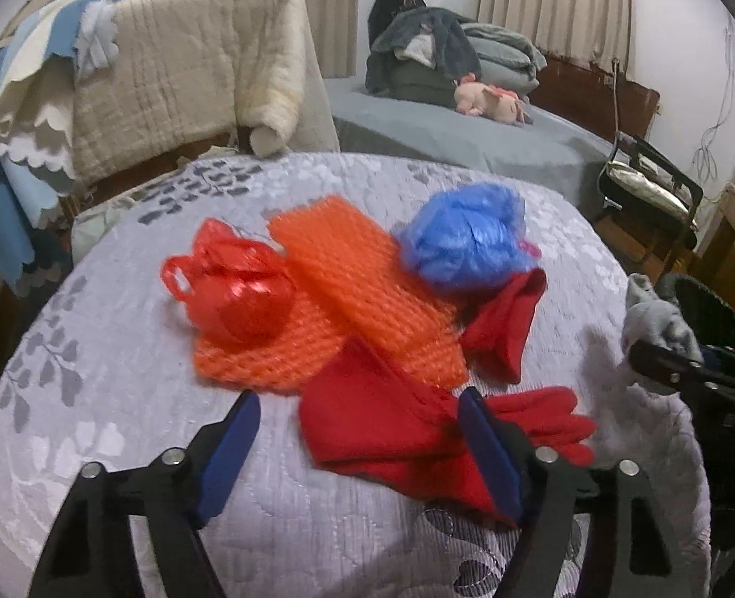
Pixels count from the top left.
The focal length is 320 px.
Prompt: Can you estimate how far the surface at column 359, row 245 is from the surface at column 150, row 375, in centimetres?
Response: 15.0 centimetres

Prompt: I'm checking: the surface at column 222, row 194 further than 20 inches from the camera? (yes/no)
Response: No.

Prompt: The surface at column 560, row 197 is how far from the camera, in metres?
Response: 0.371 metres, roughly.

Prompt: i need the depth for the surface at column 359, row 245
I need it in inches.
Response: Looks like 7.6 inches.

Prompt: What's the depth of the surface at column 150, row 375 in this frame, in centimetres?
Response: It's roughly 14.8 centimetres from the lens.

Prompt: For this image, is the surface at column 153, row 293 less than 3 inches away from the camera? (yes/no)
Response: No.

